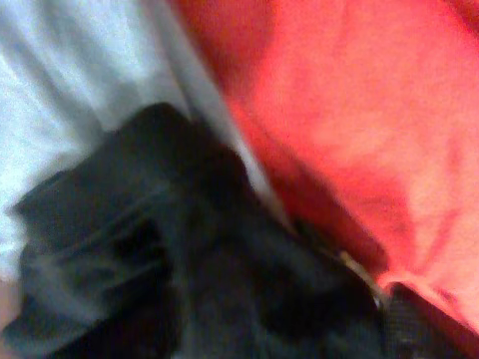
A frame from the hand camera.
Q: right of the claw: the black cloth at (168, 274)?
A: nope
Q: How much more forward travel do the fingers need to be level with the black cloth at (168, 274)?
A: approx. 0.6 centimeters
